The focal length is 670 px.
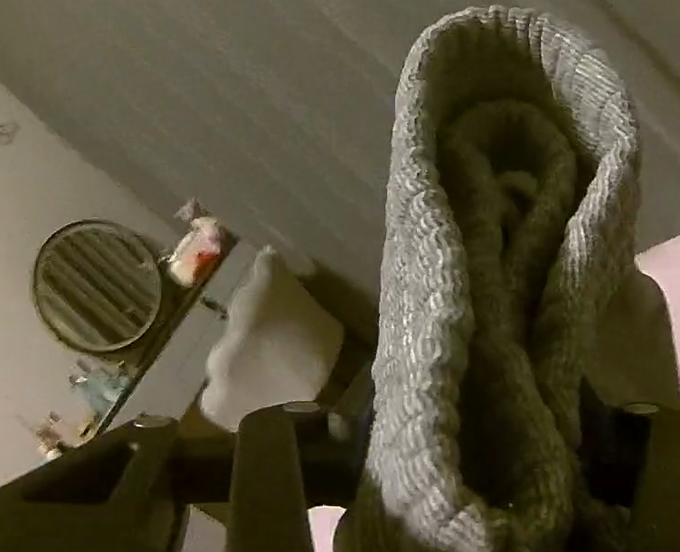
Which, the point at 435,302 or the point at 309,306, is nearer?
the point at 435,302

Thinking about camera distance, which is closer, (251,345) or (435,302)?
(435,302)

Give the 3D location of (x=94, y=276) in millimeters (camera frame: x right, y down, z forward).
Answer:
(-881, 11, 2340)

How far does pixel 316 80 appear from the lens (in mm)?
1661

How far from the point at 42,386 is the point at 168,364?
22.05 inches

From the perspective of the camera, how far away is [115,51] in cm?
195.4

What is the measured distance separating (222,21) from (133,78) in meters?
0.474

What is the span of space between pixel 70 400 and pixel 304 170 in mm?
1201

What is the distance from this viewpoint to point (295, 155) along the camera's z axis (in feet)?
6.230

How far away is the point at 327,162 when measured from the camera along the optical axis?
185.6 centimetres

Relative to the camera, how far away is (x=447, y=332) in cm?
8.7

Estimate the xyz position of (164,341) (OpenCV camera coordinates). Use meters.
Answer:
(-0.590, 0.216, 2.230)

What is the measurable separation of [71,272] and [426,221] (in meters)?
2.439

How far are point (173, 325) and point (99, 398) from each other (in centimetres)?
35.8

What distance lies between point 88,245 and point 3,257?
15.29 inches

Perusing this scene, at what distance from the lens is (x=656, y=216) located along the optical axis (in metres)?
1.445

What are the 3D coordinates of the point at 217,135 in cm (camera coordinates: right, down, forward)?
(-37.4, -40.9, 200.3)

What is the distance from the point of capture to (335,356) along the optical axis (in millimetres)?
2116

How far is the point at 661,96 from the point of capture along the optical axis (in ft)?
4.017

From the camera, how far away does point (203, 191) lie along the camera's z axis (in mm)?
2245
